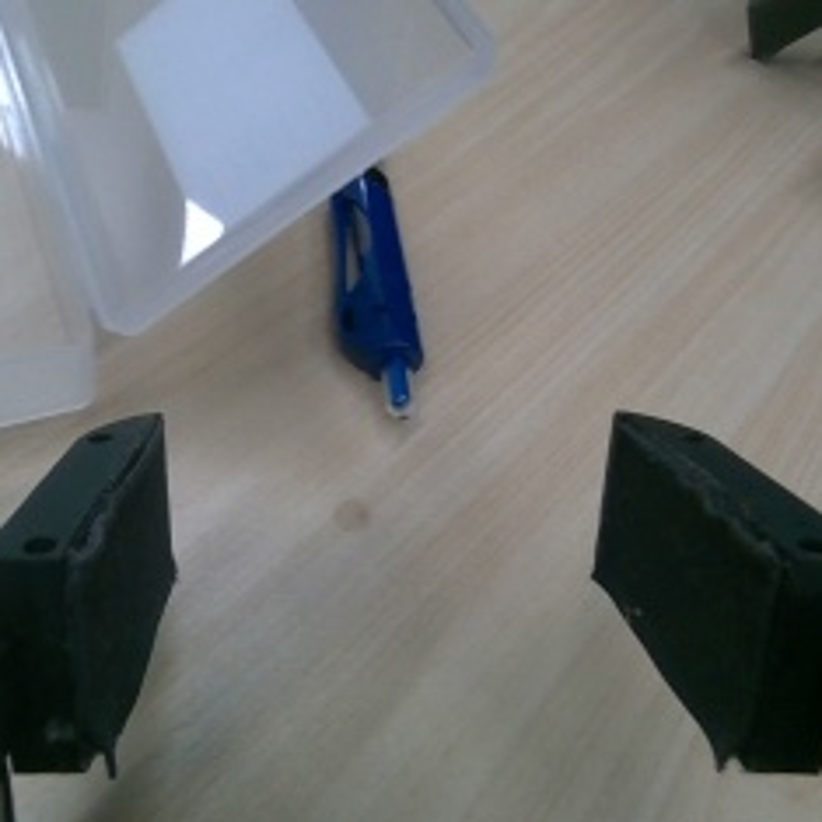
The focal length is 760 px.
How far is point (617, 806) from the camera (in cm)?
11.5
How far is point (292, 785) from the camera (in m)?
0.108
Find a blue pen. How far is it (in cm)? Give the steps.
Location: (376, 285)
Opposite edges: (333, 301), (409, 287)
Size in the image = sqrt((409 - 333)**2 + (301 - 287)**2) = 77 px
Real size ~ 1.6 cm
Distance = focal length * real size / size in the image = 760 * 1.6 / 77 = 15.8 cm
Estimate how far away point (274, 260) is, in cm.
16.3
